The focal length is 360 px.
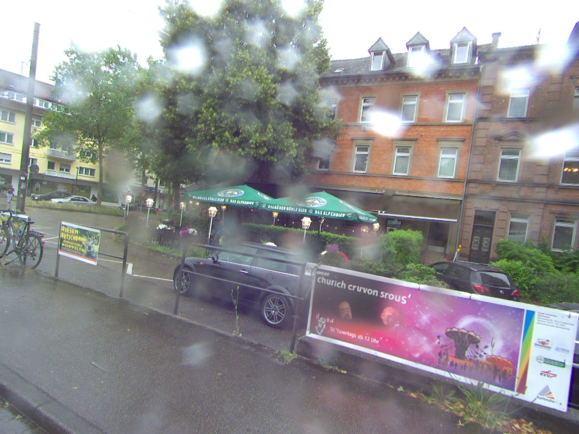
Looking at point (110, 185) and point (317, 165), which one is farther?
point (110, 185)

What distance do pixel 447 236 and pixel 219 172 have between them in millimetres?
15257

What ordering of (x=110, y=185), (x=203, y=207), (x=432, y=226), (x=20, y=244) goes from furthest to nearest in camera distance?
(x=110, y=185) > (x=203, y=207) > (x=432, y=226) > (x=20, y=244)

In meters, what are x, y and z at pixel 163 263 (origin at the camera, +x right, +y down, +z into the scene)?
(-4.53, 1.61, 12.54)

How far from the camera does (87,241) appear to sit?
242 inches

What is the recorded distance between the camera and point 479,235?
22.5 meters

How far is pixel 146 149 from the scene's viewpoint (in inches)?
964

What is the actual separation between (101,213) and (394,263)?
31549 mm

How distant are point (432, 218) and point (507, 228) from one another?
4.93 metres

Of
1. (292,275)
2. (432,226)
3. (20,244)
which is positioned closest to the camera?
(292,275)

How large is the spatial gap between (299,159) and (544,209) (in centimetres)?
1414

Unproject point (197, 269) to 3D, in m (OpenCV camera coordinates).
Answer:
(-1.98, 1.09, 7.51)

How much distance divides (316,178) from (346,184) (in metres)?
2.42

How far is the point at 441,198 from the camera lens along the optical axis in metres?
23.4

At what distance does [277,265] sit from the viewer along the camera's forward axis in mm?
7640

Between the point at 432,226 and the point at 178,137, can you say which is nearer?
the point at 178,137

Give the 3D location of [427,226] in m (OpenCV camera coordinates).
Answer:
(8.91, 0.60, 23.78)

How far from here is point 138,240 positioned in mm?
17213

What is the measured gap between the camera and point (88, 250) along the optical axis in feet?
20.2

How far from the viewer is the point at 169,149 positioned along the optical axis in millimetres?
21457

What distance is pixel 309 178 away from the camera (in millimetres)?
27498

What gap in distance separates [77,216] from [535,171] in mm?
31531

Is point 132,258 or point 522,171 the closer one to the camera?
point 132,258
